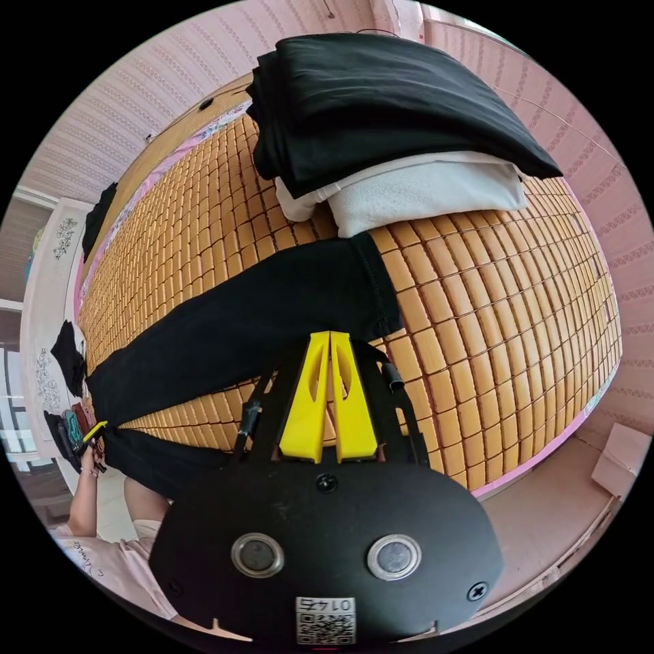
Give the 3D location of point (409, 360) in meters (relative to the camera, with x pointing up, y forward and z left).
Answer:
(-0.024, 0.168, -0.076)

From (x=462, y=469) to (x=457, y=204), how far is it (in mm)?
271

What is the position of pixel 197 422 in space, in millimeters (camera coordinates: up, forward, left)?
(-127, 224, 189)

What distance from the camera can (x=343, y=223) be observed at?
15.7 cm

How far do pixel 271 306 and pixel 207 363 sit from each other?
0.379 feet

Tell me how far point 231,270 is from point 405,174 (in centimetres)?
21.8

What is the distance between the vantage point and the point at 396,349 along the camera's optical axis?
6.74 inches

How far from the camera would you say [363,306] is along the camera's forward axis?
177 millimetres

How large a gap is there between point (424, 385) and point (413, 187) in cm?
17.7

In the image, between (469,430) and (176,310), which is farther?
(176,310)

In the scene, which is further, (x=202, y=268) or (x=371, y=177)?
(x=202, y=268)

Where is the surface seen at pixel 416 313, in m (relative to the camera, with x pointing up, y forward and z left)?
(0.020, 0.168, -0.083)

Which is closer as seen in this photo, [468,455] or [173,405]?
[468,455]

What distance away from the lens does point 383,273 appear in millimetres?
171

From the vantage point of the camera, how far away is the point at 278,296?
0.196 m

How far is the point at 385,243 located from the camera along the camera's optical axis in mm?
176

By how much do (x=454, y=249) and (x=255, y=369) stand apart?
0.248m

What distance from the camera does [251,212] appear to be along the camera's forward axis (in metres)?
0.219

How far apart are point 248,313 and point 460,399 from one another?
23.8 cm

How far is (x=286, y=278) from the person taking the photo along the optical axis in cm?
19.4

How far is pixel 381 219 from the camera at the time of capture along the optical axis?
0.491 feet
